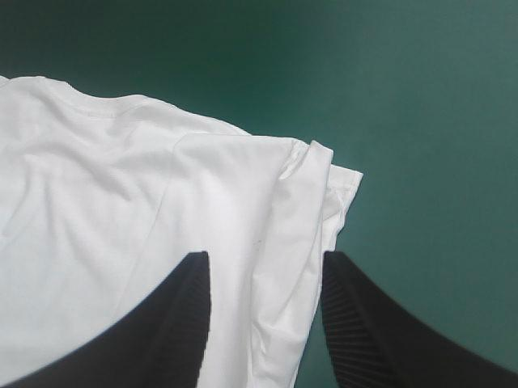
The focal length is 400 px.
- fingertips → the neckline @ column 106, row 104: 417 mm
